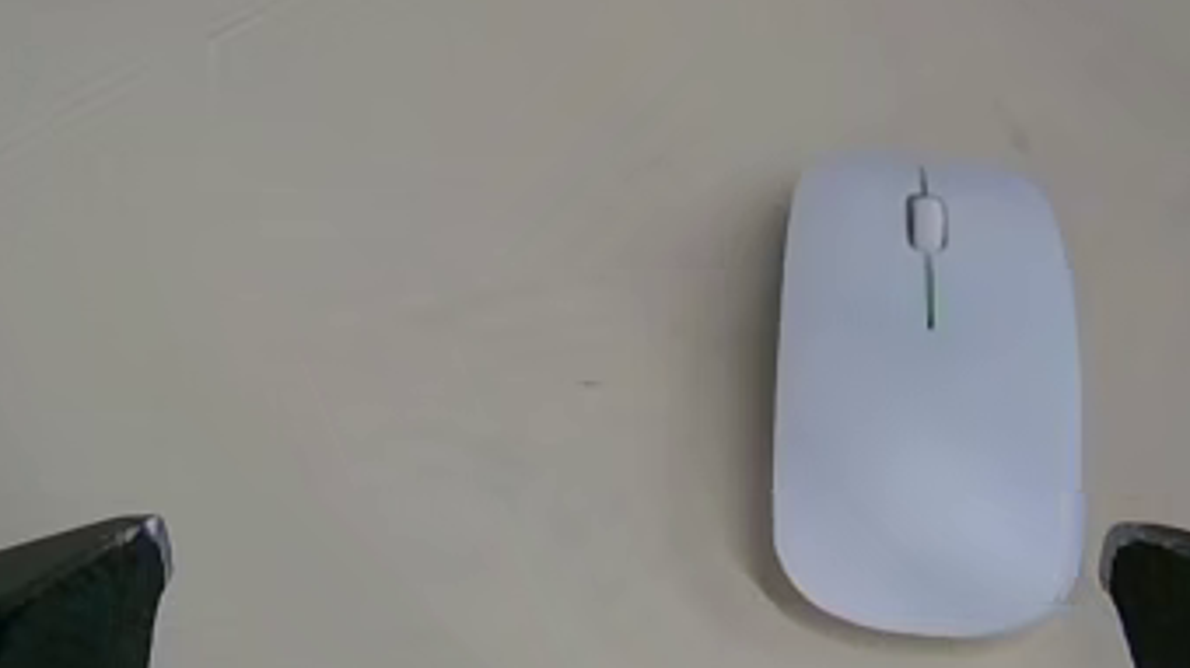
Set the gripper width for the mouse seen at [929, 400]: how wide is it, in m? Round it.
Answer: About 0.06 metres
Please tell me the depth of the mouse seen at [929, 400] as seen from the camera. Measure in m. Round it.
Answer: About 0.26 metres
